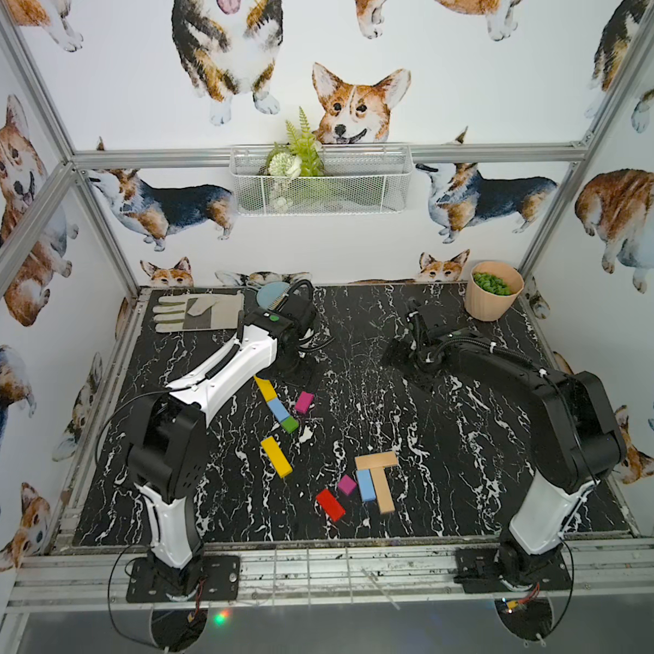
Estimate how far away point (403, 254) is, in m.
1.210
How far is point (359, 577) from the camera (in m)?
0.762
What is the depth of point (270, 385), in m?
1.011
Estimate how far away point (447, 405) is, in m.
0.984
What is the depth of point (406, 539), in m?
0.811
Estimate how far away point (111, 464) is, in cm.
90.1
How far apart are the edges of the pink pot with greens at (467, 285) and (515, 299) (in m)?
0.125
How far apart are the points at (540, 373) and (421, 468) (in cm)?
42.9
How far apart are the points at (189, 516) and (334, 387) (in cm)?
49.6
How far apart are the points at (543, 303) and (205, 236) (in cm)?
98.6
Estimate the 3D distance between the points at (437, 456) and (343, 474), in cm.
21.4
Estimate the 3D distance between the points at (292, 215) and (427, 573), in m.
0.786
